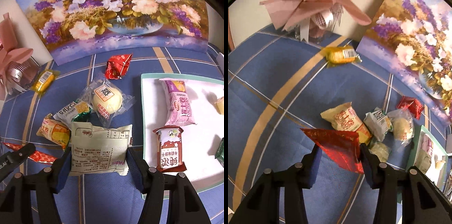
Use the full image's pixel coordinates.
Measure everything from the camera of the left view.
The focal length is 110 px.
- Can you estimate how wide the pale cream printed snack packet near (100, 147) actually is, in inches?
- Looks like 2 in.
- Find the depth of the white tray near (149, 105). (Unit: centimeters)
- 19 cm, roughly.
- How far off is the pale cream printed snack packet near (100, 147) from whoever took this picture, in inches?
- Its depth is about 4 in.
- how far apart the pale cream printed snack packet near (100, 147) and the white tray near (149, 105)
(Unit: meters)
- I get 0.14 m.
